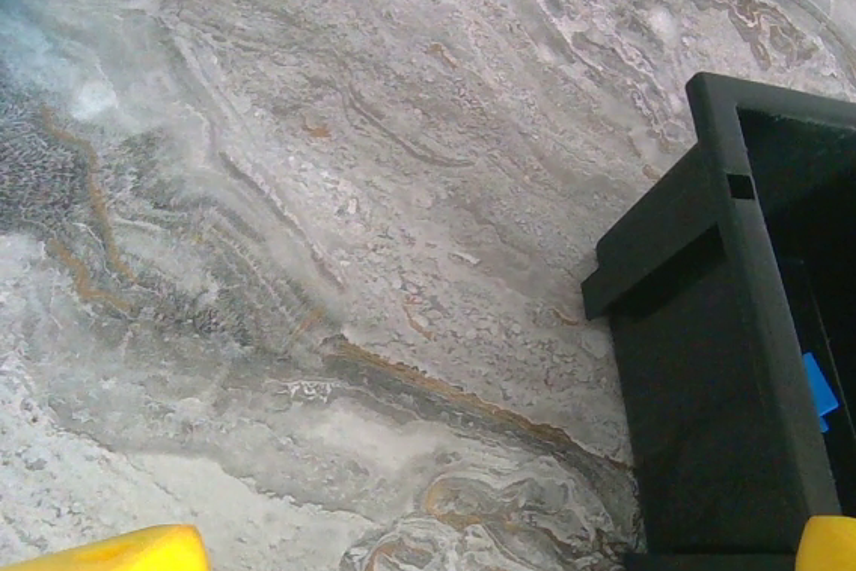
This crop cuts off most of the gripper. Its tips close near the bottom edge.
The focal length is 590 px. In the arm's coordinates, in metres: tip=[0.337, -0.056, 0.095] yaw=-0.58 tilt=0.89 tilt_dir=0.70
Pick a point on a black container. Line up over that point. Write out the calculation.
Black container: pixel (805, 229)
Going straight down, the gripper lands at: (401, 565)
Error right in the image ≈ 0.140 m
Error up in the image ≈ 0.119 m
Image right, in the arm's axes = (cos(yaw), sin(yaw)) = (cos(-0.58), sin(-0.58)) = (0.836, -0.548)
Image up, in the arm's axes = (-sin(yaw), cos(yaw)) = (0.548, 0.836)
Move = error right × image right + error up × image up = 0.140 × (0.836, -0.548) + 0.119 × (0.548, 0.836) = (0.182, 0.023) m
Goal = tip + move = (0.337, -0.056) + (0.182, 0.023) = (0.519, -0.033) m
Distance to move = √(0.182² + 0.023²) = 0.183 m
Lined up already (within 0.02 m)? 0.183 ≥ 0.02, so no
